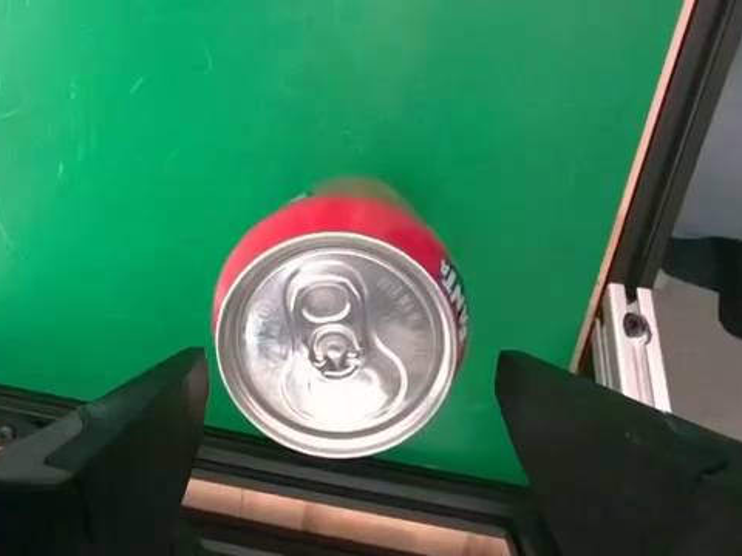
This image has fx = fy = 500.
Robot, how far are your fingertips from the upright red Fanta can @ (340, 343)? 6 mm
